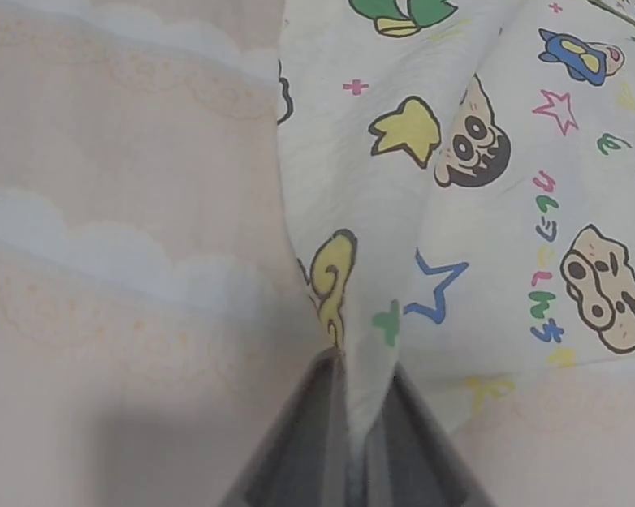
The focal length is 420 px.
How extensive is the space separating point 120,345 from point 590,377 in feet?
0.473

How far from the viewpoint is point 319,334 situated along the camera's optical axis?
0.368 ft

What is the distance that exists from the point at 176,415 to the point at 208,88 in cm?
9.4

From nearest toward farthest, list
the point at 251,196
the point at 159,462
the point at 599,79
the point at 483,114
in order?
1. the point at 159,462
2. the point at 251,196
3. the point at 483,114
4. the point at 599,79

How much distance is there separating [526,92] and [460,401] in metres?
0.127

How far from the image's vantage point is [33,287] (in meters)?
0.099

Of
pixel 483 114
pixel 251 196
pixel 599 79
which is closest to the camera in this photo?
pixel 251 196

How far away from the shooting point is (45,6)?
118 mm

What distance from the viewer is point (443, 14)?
0.128 metres

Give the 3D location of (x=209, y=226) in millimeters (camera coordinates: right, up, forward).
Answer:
(-29, 7, 114)

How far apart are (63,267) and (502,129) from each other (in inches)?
6.04

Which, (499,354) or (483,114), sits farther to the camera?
(483,114)

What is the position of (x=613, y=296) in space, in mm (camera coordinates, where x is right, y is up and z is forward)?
(108, -22, 138)

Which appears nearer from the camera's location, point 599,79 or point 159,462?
point 159,462

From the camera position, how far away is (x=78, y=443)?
0.093 m

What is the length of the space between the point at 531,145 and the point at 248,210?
0.369 feet

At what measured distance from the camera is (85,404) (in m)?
0.096

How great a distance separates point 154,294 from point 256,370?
0.032 metres

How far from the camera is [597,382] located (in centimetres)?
13.1

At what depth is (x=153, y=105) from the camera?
0.392 ft

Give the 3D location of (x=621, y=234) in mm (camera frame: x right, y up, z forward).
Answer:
(121, 1, 147)

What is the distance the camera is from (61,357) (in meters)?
0.097

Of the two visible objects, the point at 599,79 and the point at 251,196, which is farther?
the point at 599,79
